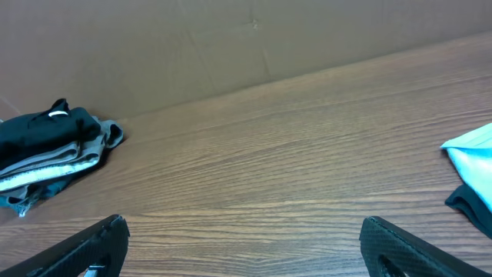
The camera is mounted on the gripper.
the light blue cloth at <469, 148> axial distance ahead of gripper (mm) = 169
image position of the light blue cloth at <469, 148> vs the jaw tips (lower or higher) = higher
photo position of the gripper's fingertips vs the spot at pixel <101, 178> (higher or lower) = lower
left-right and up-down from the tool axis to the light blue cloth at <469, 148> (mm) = right 244, down 52
